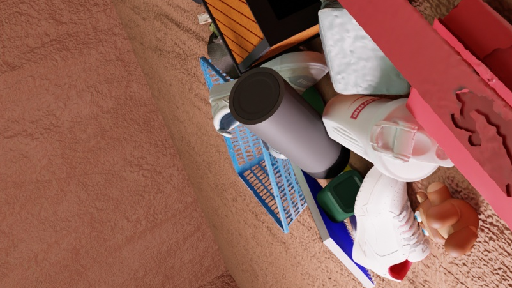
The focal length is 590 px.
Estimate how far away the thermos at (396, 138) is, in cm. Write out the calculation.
Edge pixels: (338, 94), (445, 167)
Physical size parallel to the image plane ≈ 16.3 cm
Size in the image = √((445 − 338)² + (167 − 94)²) = 130 px
Depth = focal length × physical size / size in the image = 590 × 16.3 / 130 = 74.0 cm
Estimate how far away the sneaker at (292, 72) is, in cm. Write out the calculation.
Edge pixels: (213, 121), (323, 55)
Physical size parallel to the image plane ≈ 20.2 cm
Size in the image = √((323 − 213)² + (121 − 55)²) = 128 px
Depth = focal length × physical size / size in the image = 590 × 20.2 / 128 = 93.1 cm
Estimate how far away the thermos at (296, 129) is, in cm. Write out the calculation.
Edge pixels: (238, 79), (340, 173)
Physical size parallel to the image plane ≈ 20.1 cm
Size in the image = √((340 − 238)² + (173 − 79)²) = 139 px
Depth = focal length × physical size / size in the image = 590 × 20.1 / 139 = 85.3 cm
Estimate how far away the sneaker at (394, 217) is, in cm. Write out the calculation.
Edge pixels: (391, 177), (391, 280)
Physical size parallel to the image plane ≈ 14.8 cm
Size in the image = 280 − 177 = 103 px
Depth = focal length × physical size / size in the image = 590 × 14.8 / 103 = 84.8 cm
